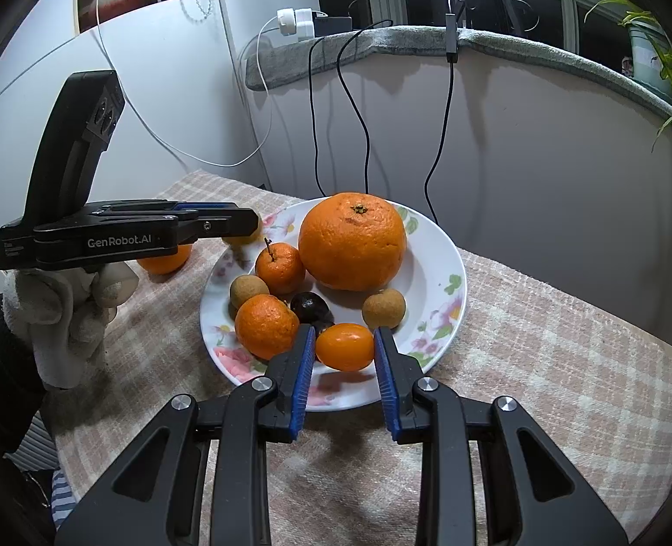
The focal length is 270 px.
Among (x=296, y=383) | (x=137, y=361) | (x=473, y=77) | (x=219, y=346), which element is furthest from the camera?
(x=473, y=77)

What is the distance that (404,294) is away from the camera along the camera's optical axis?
17.8cm

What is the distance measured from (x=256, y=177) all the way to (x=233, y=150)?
0.318 ft

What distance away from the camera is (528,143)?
0.233 metres

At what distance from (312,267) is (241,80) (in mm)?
520

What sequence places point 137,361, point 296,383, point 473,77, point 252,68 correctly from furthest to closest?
point 252,68, point 473,77, point 137,361, point 296,383

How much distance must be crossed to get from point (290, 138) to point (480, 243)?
40.9cm

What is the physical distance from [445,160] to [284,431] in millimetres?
375

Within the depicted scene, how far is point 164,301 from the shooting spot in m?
0.222

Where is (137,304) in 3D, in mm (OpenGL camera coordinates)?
(-208, -35, -223)

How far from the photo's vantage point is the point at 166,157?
40.7 cm

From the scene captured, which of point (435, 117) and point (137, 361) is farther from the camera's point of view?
point (435, 117)

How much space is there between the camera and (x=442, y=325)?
135mm

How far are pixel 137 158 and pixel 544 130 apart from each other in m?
0.632

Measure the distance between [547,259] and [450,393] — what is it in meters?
0.371

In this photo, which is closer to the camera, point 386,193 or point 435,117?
point 435,117

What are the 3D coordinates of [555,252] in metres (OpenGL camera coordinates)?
(0.319, 0.027, -0.292)

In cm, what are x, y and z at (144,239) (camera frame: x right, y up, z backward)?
(-8.7, 1.4, -9.8)

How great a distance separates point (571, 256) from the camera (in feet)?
0.901

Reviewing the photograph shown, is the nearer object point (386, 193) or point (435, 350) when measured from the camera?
point (435, 350)

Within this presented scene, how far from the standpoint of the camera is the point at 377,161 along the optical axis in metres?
0.407

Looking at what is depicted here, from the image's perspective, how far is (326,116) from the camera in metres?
0.403

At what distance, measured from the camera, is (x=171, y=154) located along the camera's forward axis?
0.415 meters
